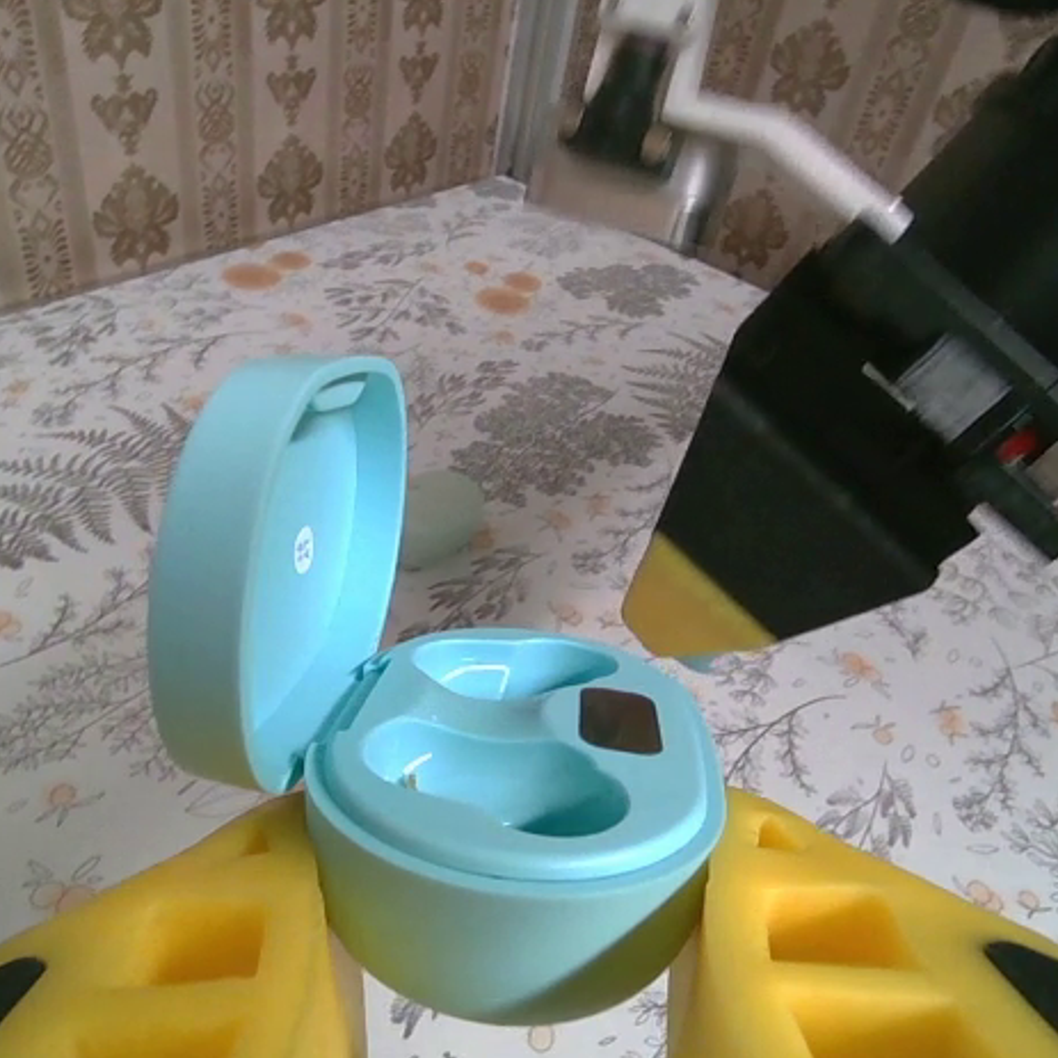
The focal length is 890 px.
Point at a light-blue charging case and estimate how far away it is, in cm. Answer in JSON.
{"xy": [515, 791], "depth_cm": 8.5}
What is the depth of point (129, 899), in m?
0.069
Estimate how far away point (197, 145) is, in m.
0.638
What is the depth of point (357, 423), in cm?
10.6
